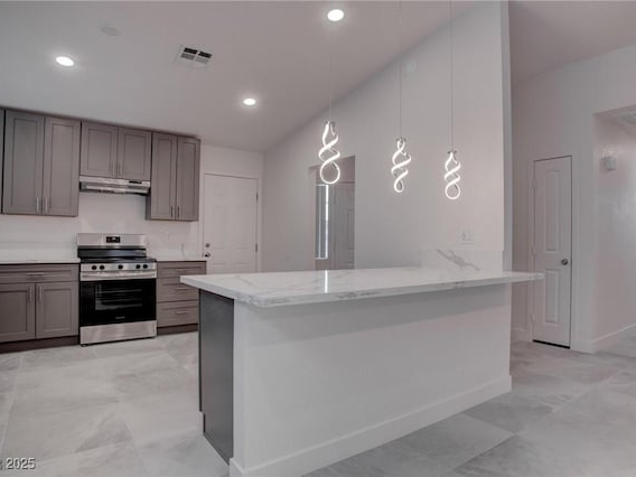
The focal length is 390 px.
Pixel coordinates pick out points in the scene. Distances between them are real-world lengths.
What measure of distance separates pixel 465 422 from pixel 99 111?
4461 mm

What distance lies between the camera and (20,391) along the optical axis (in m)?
2.91

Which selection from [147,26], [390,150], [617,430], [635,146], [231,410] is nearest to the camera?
[231,410]

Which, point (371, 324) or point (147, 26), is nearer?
point (371, 324)

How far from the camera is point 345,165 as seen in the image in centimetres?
641

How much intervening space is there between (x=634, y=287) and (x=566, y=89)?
257 centimetres

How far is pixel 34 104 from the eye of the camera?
3.99m

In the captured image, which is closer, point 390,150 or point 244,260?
point 390,150

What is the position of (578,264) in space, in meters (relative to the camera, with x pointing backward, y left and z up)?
(-3.92, -2.66, -0.27)

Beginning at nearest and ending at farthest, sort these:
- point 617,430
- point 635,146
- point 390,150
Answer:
point 617,430
point 390,150
point 635,146

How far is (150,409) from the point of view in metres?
2.59

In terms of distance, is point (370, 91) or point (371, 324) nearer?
point (371, 324)

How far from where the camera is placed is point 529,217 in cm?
433

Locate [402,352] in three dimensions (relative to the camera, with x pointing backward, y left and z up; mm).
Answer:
(-2268, -494, -662)

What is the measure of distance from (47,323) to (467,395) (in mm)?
3982

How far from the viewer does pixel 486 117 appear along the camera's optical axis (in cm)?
305

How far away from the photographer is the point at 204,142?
5381 mm

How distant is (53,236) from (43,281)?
0.70m

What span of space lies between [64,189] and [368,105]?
133 inches

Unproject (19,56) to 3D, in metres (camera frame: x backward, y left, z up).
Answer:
(-3.30, 2.44, 1.49)

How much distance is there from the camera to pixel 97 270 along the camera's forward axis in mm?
4210

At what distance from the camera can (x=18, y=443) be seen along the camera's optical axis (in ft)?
7.08

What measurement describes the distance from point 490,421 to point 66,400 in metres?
2.81
